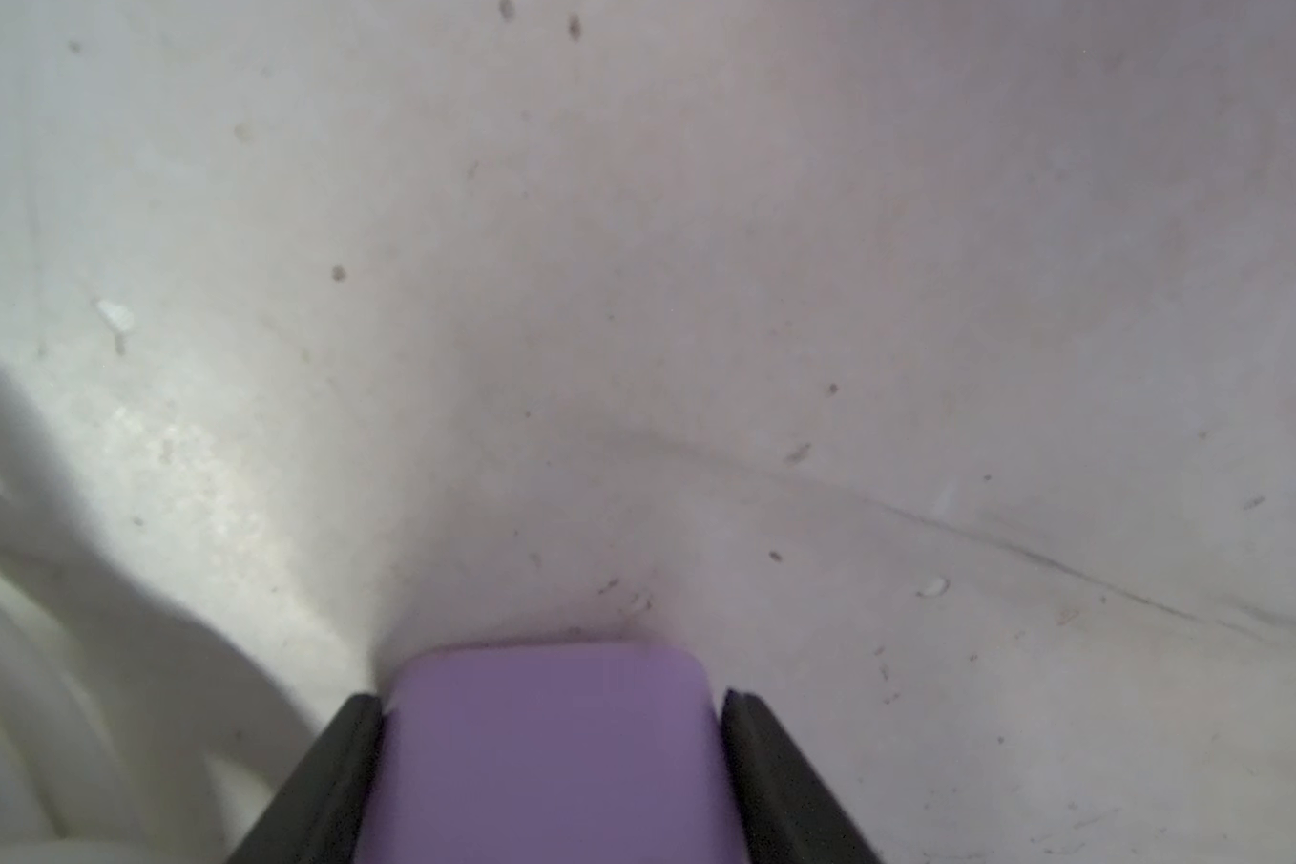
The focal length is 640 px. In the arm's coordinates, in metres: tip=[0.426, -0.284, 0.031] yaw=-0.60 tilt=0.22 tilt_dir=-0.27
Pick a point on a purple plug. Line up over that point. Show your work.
Purple plug: pixel (550, 806)
Where the gripper would land: (561, 731)
Gap right in the picture: about -0.005 m
Gap up in the picture: about 0.009 m (measured in the arm's xy plane; from this camera angle, the point appears below the landing spot)
Picture right, in the arm's axes = (cos(yaw), sin(yaw)) = (cos(-0.60), sin(-0.60)) = (0.825, -0.565)
Picture up, in the arm's axes = (-sin(yaw), cos(yaw)) = (0.565, 0.825)
Move = gap right * picture right + gap up * picture up = -0.005 * (0.825, -0.565) + 0.009 * (0.565, 0.825) = (0.001, 0.010) m
Goal = tip + move = (0.426, -0.284) + (0.001, 0.010) = (0.427, -0.274) m
Length of the move = sqrt(0.001^2 + 0.010^2) = 0.010 m
Lined up to begin with (within 0.02 m)? 0.010 < 0.02, so yes
